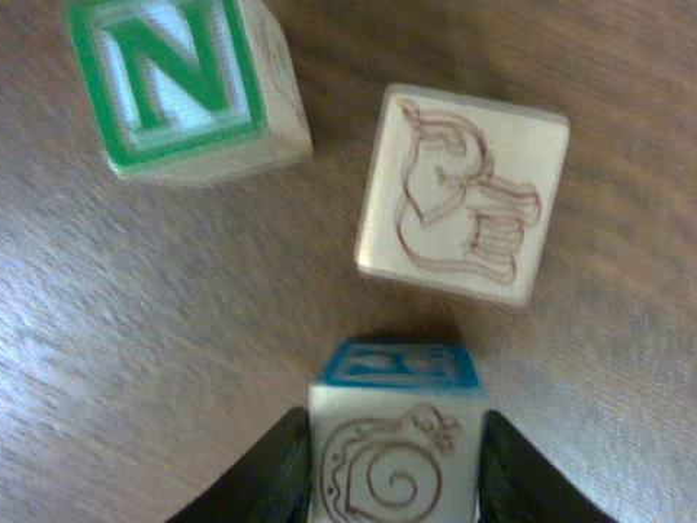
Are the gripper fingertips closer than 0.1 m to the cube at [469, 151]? yes
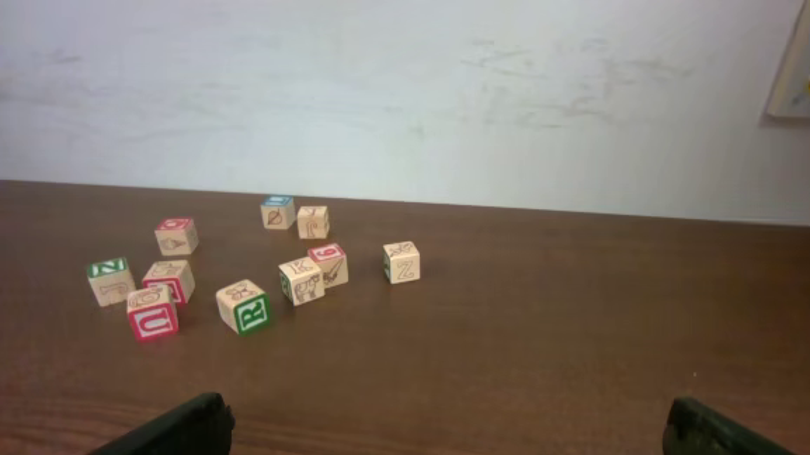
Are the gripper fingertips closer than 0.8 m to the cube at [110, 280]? yes
